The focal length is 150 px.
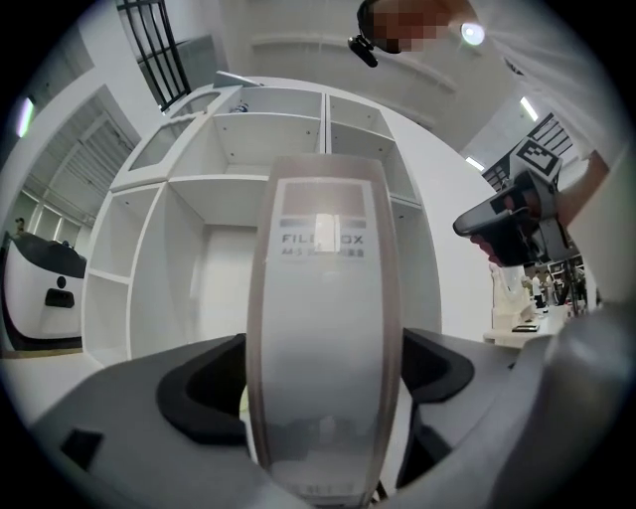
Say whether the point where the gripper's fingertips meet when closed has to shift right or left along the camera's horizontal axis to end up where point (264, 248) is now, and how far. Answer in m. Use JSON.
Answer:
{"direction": "left", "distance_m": 0.040}

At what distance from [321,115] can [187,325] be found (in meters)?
0.91

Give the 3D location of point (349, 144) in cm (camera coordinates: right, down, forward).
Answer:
(11.2, -42.5, 49.3)

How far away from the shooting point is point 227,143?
18.03 inches

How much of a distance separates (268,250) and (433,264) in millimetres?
407

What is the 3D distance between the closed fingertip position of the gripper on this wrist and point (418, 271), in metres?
0.38

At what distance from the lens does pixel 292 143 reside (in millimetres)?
492

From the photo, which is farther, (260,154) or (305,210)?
(260,154)

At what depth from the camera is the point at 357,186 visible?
9.7 cm

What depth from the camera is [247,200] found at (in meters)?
0.36

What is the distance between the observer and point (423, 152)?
2.679 ft

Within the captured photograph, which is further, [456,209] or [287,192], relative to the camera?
[456,209]

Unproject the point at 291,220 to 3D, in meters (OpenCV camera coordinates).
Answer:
(-0.017, -0.022, 0.090)

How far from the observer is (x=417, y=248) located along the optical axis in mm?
387

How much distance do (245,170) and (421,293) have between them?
2.614 feet

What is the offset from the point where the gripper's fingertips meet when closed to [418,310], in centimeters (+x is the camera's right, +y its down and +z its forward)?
(26.9, 10.2, 25.2)

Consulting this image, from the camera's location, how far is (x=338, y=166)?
100 millimetres

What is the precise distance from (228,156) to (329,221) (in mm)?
714

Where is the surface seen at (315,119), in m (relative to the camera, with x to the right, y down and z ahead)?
(-0.015, -0.457, 0.402)

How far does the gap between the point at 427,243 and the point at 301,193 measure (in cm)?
39.5

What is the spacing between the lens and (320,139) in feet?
1.21

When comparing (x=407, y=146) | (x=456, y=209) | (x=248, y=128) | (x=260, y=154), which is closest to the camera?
(x=248, y=128)

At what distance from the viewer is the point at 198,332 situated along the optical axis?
1.402 ft

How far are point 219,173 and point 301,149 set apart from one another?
1.141 ft

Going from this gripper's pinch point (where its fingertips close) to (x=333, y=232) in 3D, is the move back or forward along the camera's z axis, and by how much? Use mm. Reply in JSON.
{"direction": "back", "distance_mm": 23}

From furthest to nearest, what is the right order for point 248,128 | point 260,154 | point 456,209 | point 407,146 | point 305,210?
point 407,146 → point 456,209 → point 260,154 → point 248,128 → point 305,210

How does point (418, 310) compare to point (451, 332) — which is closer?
point (418, 310)
